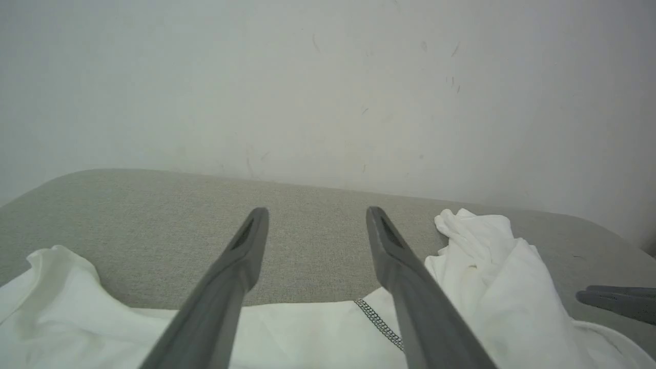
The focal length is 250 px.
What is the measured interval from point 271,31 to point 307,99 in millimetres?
135

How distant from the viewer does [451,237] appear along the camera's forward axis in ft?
1.041

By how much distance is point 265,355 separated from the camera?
178 millimetres

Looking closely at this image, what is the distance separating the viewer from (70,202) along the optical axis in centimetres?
31.6

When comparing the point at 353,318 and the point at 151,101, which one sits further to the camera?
the point at 151,101

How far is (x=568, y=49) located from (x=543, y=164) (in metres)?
0.264

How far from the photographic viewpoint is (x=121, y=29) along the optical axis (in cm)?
43.4

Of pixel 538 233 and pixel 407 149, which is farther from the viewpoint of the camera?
pixel 407 149

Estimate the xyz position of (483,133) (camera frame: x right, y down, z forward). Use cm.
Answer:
(35.2, -10.3, 56.6)

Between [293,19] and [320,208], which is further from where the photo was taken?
[293,19]

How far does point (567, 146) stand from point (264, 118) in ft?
2.350

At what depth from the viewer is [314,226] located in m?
0.329

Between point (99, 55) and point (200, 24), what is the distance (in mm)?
205

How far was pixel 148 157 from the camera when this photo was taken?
55.2cm

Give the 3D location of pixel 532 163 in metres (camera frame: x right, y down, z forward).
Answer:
(0.506, -0.038, 0.612)

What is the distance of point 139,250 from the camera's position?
25.2 cm

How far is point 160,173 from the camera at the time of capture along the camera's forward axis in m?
0.420

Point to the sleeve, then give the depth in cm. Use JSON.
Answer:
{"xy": [76, 313], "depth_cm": 17.4}
